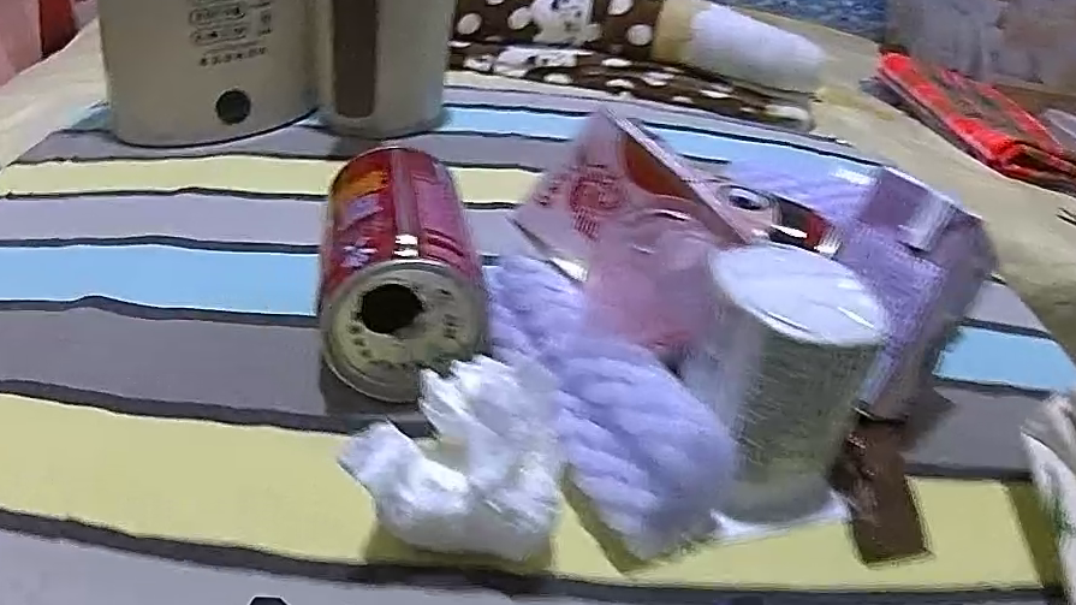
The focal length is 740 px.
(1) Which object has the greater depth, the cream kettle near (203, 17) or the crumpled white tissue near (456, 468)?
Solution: Between the cream kettle near (203, 17) and the crumpled white tissue near (456, 468), the object deeper in the scene is the cream kettle.
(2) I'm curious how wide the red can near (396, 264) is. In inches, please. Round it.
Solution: The span of the red can near (396, 264) from edge to edge is 2 in.
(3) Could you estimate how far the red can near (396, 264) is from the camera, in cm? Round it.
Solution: Seen from the camera, the red can near (396, 264) lies at a depth of 19 cm.
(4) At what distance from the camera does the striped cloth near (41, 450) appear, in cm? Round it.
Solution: In this image, the depth of the striped cloth near (41, 450) is roughly 19 cm.
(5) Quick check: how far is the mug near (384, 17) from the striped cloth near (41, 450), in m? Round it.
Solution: Measured point to point, the mug near (384, 17) and the striped cloth near (41, 450) are 0.27 m apart.
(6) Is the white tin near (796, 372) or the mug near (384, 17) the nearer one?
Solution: Of the white tin near (796, 372) and the mug near (384, 17), the lower depth value goes to the white tin.
